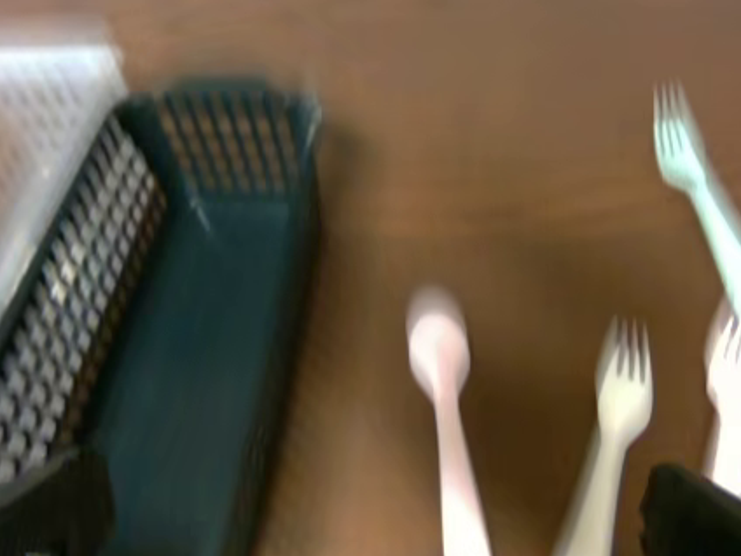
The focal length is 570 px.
**How far apart are the jaw tips and the fork at (685, 168)? Measure in centimeters. Roughly is fine. Number only.**
35

